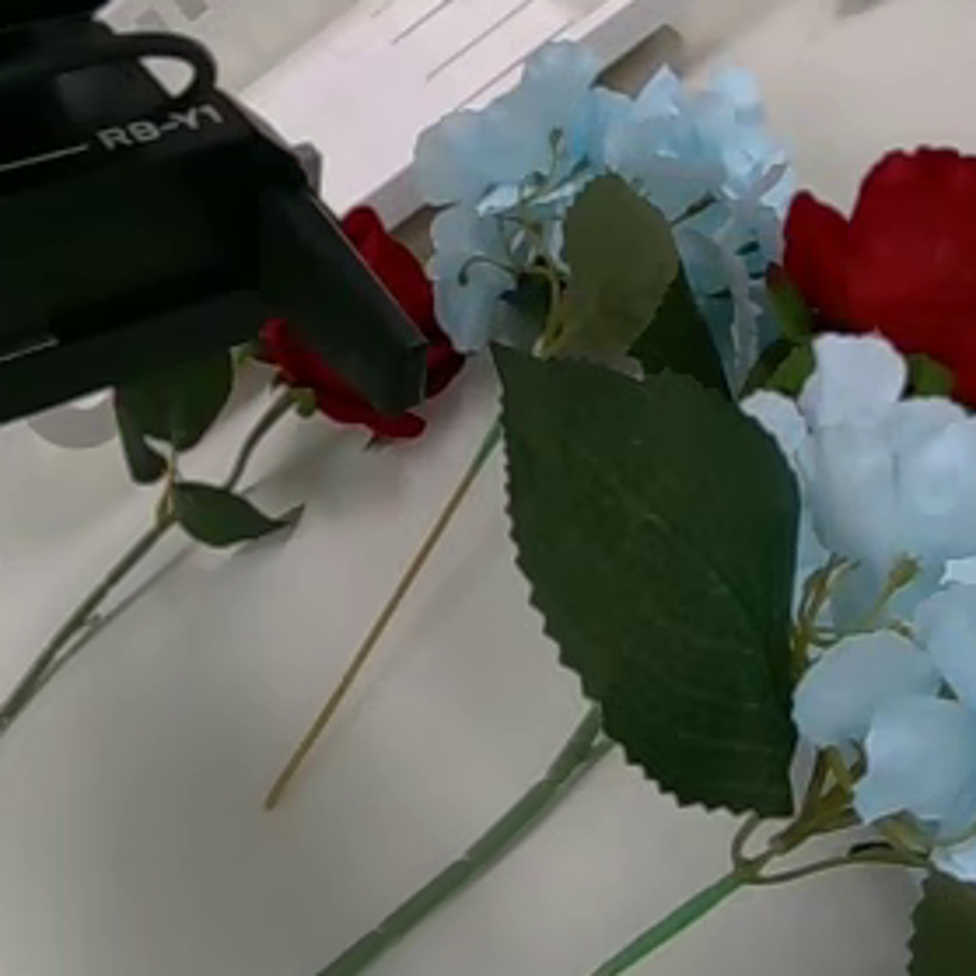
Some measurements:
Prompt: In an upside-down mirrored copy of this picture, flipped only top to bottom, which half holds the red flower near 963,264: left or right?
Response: right

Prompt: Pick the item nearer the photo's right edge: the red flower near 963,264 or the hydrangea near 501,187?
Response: the red flower

